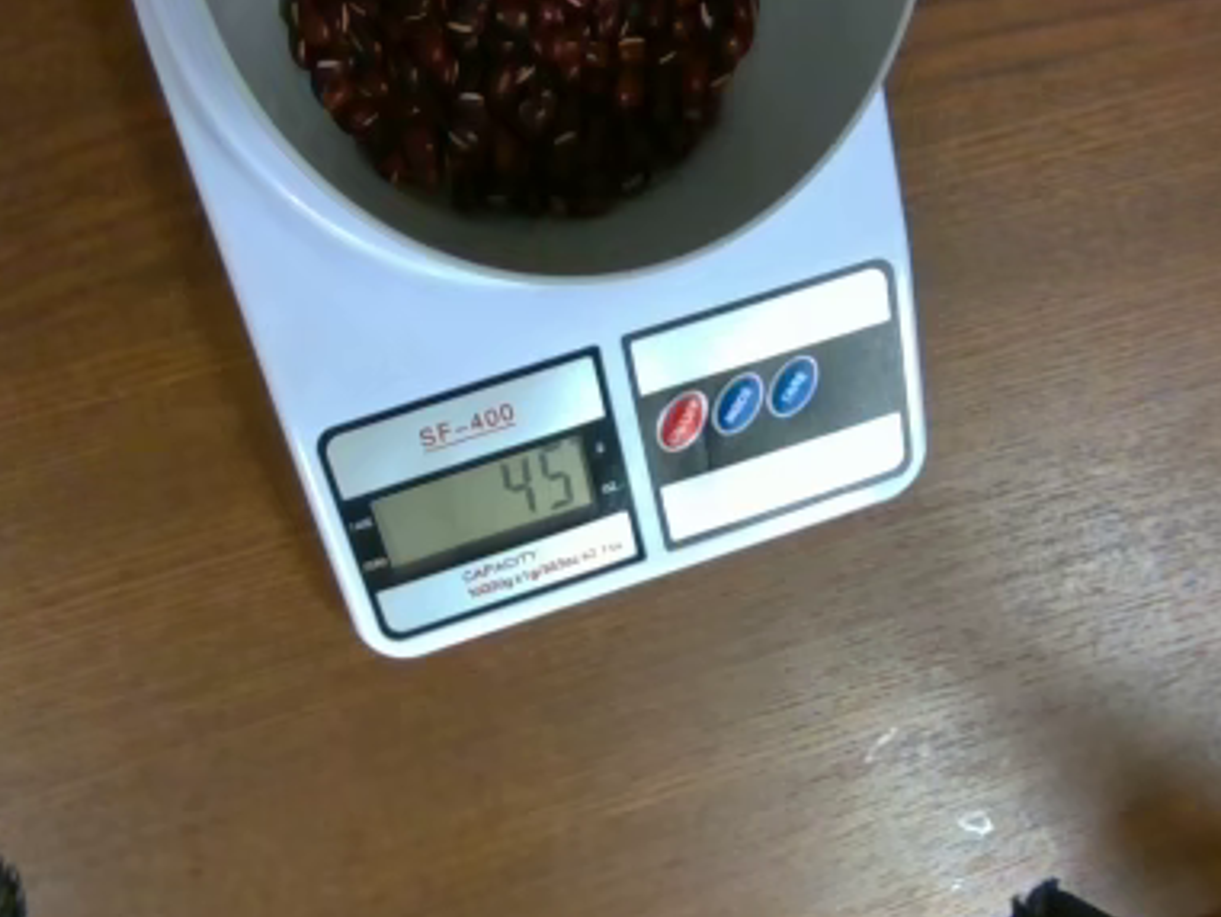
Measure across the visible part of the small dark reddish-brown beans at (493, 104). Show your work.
Real size ≈ 7.8 cm
Edges: (322, 104), (719, 104)
Size in pixels = 719 - 322 = 397 px
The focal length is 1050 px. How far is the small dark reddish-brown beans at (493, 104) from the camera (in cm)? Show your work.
Distance = focal length * real size / size in pixels = 1050 * 7.8 / 397 = 20.6 cm
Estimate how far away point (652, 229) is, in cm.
19.0
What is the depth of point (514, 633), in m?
0.279
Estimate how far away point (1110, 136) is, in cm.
27.2
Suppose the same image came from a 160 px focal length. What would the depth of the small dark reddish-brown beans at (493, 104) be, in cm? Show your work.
Distance = focal length * real size / size in pixels = 160 * 7.8 / 397 = 3.1 cm
